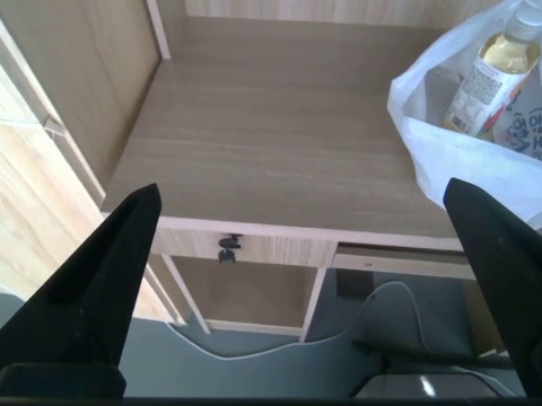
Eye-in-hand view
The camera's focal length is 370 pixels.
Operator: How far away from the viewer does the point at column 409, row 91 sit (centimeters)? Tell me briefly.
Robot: 51.4cm, roughly.
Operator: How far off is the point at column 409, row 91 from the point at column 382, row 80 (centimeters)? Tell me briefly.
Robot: Somewhere around 13.7cm.
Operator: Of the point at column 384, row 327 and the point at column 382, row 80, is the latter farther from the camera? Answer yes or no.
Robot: No.
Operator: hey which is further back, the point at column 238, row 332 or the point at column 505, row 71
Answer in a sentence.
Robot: The point at column 238, row 332 is the farther one.
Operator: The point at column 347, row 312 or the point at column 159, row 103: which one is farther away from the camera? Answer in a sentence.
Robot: The point at column 347, row 312, it's more distant.
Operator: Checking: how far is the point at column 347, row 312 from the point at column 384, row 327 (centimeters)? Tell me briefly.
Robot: ~11.2cm
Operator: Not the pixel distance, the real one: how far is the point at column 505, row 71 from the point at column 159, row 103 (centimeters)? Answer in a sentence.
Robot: They're about 47.9cm apart.
